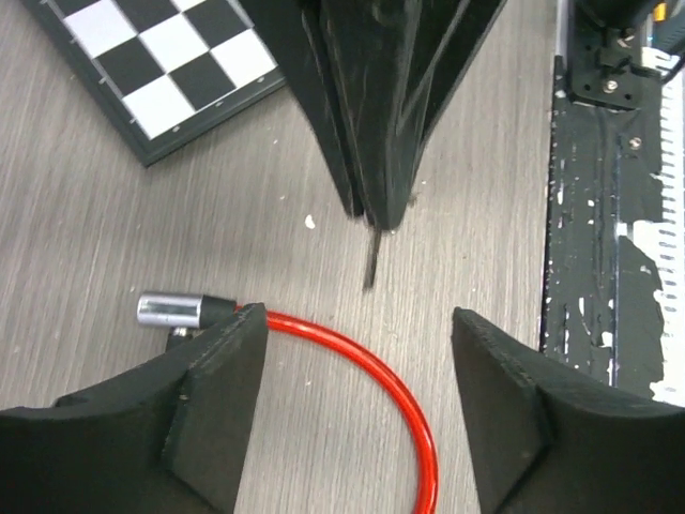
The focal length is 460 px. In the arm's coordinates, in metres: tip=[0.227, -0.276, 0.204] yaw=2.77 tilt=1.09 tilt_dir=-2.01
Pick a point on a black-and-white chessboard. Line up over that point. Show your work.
Black-and-white chessboard: pixel (168, 58)
Spot straight below the gripper: (326, 338)
Gap right in the picture ≈ -0.117 m
Gap up in the picture ≈ 0.196 m
Picture right, in the arm's axes = (cos(yaw), sin(yaw)) = (cos(2.77), sin(2.77)) = (-0.932, 0.363)
Picture up, in the arm's axes = (-sin(yaw), cos(yaw)) = (-0.363, -0.932)
Move = gap right × picture right + gap up × picture up = -0.117 × (-0.932, 0.363) + 0.196 × (-0.363, -0.932) = (0.038, -0.225) m
New position = tip + move = (0.227, -0.276) + (0.038, -0.225) = (0.265, -0.501) m
Length of the move = √(0.038² + (-0.225)²) = 0.228 m
Lined up before moving (within 0.02 m)? 0.228 ≥ 0.02, so no
